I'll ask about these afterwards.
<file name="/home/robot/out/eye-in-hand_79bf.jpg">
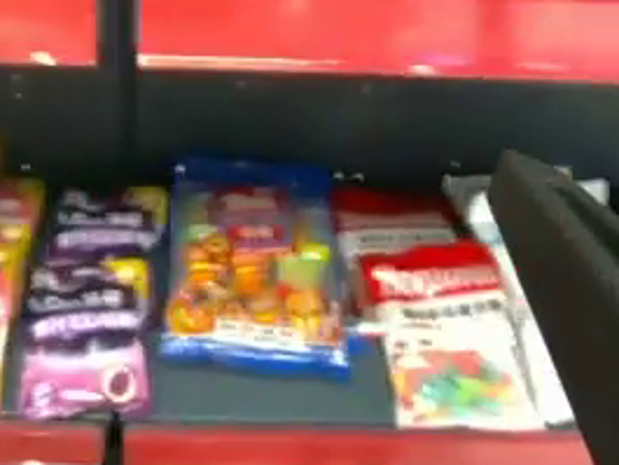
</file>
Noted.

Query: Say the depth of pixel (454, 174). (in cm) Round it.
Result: 87 centimetres
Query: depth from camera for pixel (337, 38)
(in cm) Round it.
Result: 34 centimetres
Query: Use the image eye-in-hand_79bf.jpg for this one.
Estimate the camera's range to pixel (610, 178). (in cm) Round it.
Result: 91 centimetres
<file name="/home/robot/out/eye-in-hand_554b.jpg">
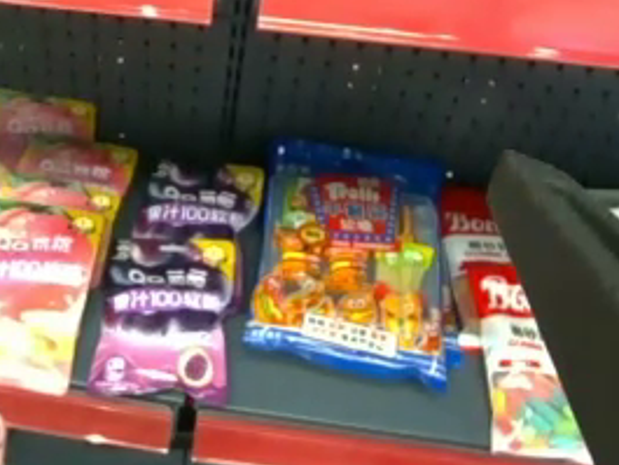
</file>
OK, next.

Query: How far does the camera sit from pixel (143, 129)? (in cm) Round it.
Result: 74 centimetres
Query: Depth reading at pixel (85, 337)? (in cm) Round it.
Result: 60 centimetres
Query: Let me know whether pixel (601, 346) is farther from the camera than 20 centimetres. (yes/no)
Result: No
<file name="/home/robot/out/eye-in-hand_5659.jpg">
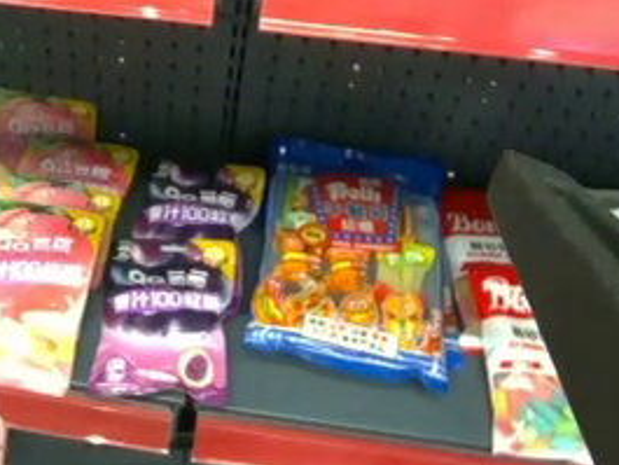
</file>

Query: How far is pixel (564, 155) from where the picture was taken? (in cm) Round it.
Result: 79 centimetres
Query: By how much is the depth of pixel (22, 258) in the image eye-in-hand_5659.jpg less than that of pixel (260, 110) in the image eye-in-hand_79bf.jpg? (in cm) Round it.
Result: 15 centimetres
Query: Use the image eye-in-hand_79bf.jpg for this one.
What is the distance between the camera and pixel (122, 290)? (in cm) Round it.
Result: 67 centimetres
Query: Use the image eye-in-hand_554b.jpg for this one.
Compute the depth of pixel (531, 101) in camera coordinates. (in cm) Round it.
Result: 74 centimetres
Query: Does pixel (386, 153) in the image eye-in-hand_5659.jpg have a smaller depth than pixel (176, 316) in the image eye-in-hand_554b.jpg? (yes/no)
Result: No
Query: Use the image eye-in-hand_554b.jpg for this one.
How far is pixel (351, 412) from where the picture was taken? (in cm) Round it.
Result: 61 centimetres
